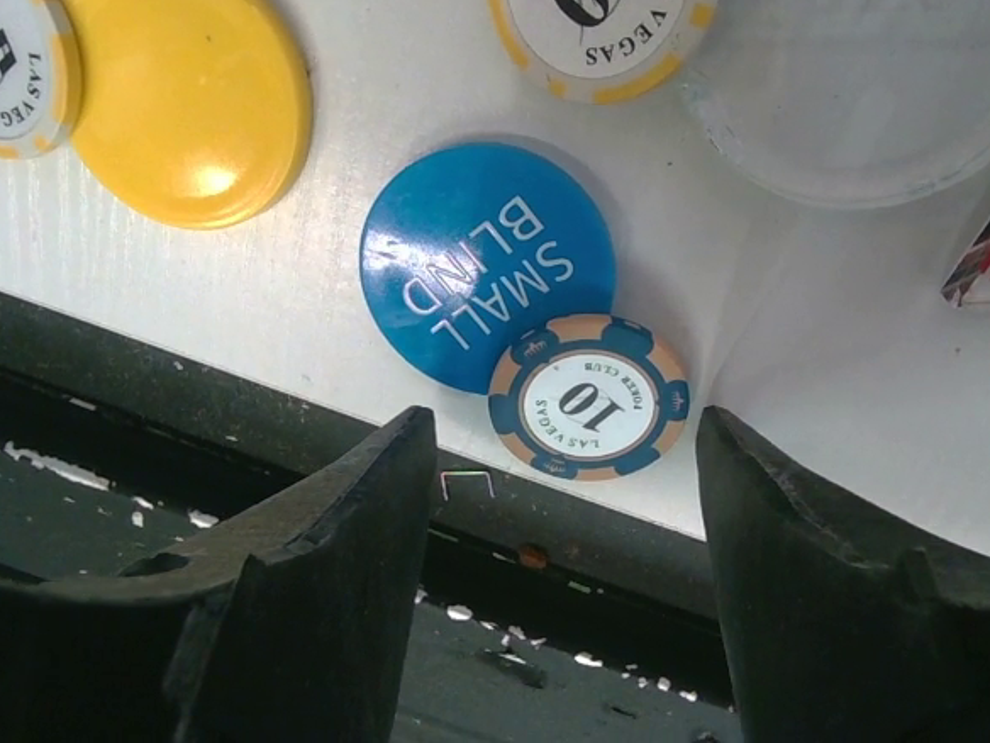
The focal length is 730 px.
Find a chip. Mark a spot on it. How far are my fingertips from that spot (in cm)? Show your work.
Where the fingertips would meet: pixel (566, 419), depth ≈ 14.9 cm
Chip: pixel (590, 402), depth ≈ 14.4 cm
Ahead = object depth − fingertip depth = 14.4 − 14.9 = -0.5 cm
Right of the fingertips ≈ 0.5 cm
Down from the fingertips ≈ -0.4 cm
Straight-line distance = √(ahead² + right² + down²) = √((-0.5)² + 0.5² + (-0.4)²) = 0.8 cm
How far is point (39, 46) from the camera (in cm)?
13.1
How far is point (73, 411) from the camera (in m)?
0.190
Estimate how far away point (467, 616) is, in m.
0.180
